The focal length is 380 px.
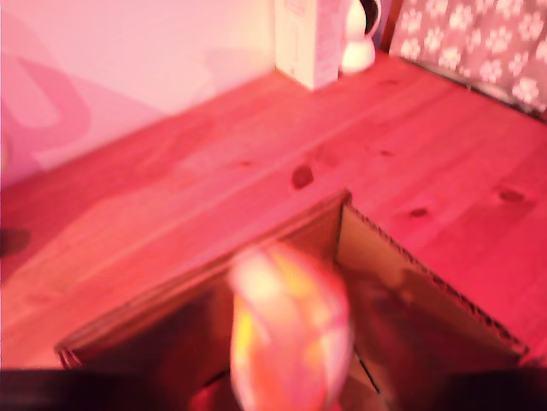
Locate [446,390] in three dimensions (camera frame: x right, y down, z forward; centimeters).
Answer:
(3.2, 3.5, 7.4)

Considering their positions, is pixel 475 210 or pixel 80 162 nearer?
pixel 475 210

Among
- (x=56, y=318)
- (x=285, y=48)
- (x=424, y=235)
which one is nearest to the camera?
(x=56, y=318)

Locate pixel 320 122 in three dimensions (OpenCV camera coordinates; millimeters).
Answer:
(60, -118, 525)

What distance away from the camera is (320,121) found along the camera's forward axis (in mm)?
526

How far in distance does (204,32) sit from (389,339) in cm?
49.6

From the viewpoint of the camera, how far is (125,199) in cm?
44.1

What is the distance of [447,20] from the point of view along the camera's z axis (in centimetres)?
57.0

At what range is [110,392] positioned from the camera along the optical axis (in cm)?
6.3

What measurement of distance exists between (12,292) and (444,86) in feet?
1.96

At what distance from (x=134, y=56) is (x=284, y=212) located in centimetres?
26.4

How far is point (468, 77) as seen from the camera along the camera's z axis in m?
0.58

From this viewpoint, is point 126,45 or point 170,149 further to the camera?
point 170,149

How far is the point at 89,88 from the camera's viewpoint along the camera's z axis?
0.46m

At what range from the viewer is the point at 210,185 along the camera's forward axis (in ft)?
1.48

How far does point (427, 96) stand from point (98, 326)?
0.54 m

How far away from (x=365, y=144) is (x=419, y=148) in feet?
0.22

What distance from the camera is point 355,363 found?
268 mm

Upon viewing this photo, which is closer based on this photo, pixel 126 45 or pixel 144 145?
pixel 126 45

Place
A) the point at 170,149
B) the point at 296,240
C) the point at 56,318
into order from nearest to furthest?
the point at 296,240
the point at 56,318
the point at 170,149

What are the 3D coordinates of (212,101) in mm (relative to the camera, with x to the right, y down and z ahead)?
(-93, -157, 567)

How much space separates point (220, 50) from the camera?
53.4cm

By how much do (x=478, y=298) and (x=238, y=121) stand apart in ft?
1.18
